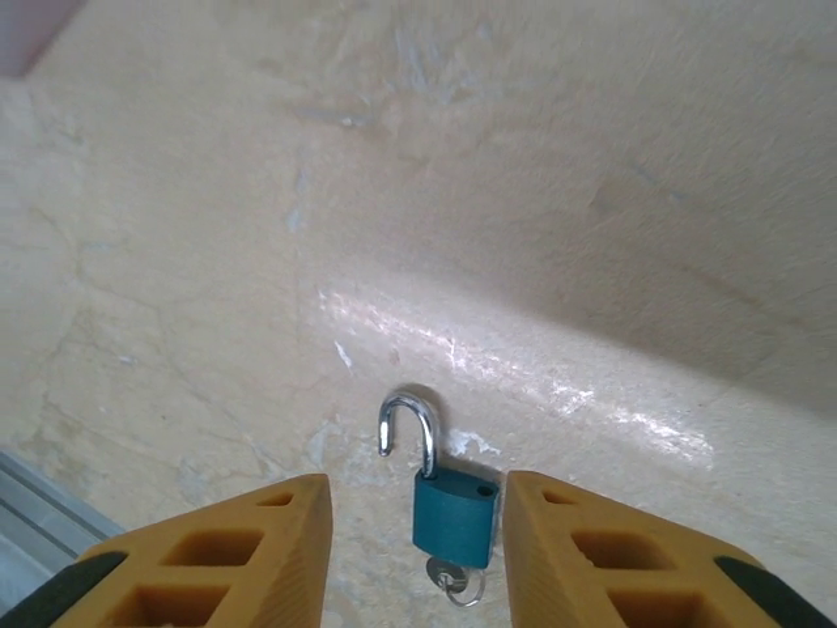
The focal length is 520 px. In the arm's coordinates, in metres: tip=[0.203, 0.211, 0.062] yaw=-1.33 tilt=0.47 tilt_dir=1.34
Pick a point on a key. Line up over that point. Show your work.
Key: pixel (454, 580)
Where the gripper would land: (501, 388)
Gap right in the picture ≈ -0.013 m
Gap up in the picture ≈ -0.068 m
Picture right, in the arm's axes = (cos(yaw), sin(yaw)) = (cos(-1.33), sin(-1.33)) = (0.238, -0.971)
Picture up, in the arm's axes = (-sin(yaw), cos(yaw)) = (0.971, 0.238)
Move = gap right × picture right + gap up × picture up = -0.013 × (0.238, -0.971) + (-0.068) × (0.971, 0.238) = (-0.069, -0.004) m
Target = tip + move = (0.203, 0.211) + (-0.069, -0.004) = (0.134, 0.207) m
Length of the move = √((-0.069)² + (-0.004)²) = 0.069 m
Lined up before the move (within 0.02 m)? 0.069 ≥ 0.02, so no
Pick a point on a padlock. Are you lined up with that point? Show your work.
Padlock: pixel (454, 513)
Where the gripper would land: (501, 388)
Gap right in the picture ≈ -0.009 m
Gap up in the picture ≈ -0.036 m
Picture right, in the arm's axes = (cos(yaw), sin(yaw)) = (cos(-1.33), sin(-1.33)) = (0.238, -0.971)
Picture up, in the arm's axes = (-sin(yaw), cos(yaw)) = (0.971, 0.238)
Move = gap right × picture right + gap up × picture up = -0.009 × (0.238, -0.971) + (-0.036) × (0.971, 0.238) = (-0.037, 0.000) m
Target = tip + move = (0.203, 0.211) + (-0.037, 0.000) = (0.166, 0.211) m
Length of the move = √((-0.037)² + 0.000²) = 0.037 m
Lined up (within 0.02 m)? 0.037 ≥ 0.02, so no
